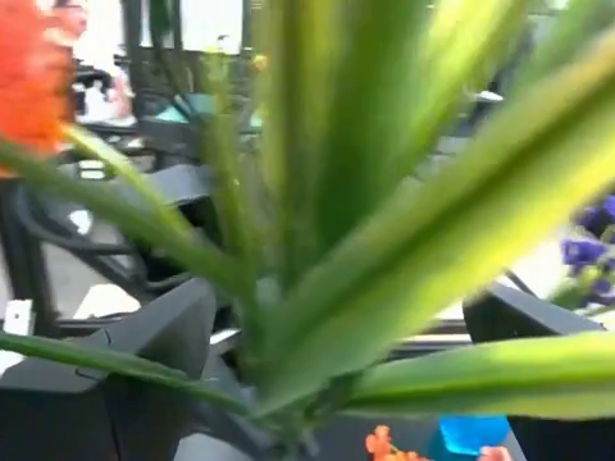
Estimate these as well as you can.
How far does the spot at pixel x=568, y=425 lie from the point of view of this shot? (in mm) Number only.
71
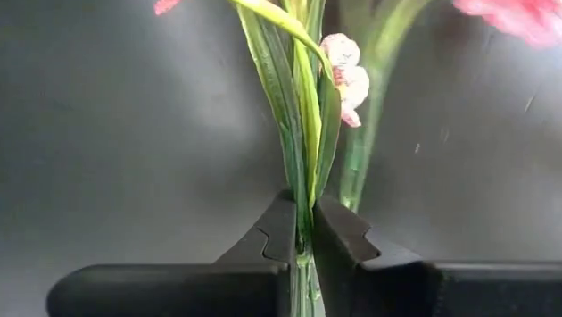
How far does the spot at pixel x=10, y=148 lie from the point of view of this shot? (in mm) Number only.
164
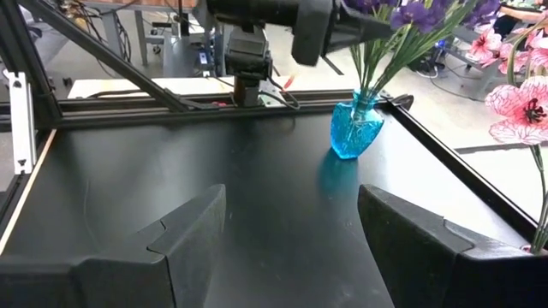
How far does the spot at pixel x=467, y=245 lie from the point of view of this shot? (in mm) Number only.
61
